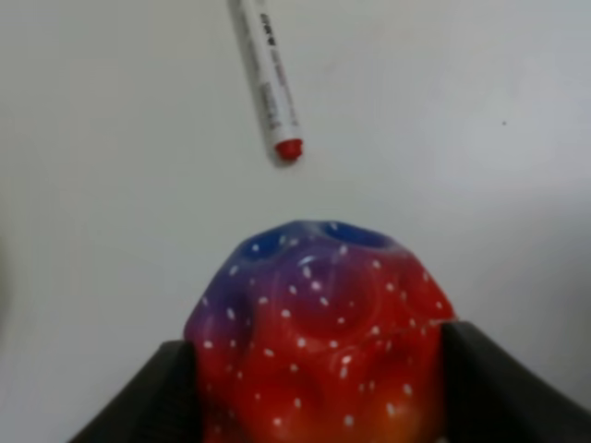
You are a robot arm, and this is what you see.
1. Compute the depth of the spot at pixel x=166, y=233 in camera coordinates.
Roughly 29.0 centimetres.
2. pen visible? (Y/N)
Y
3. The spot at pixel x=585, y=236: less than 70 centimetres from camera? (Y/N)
Y
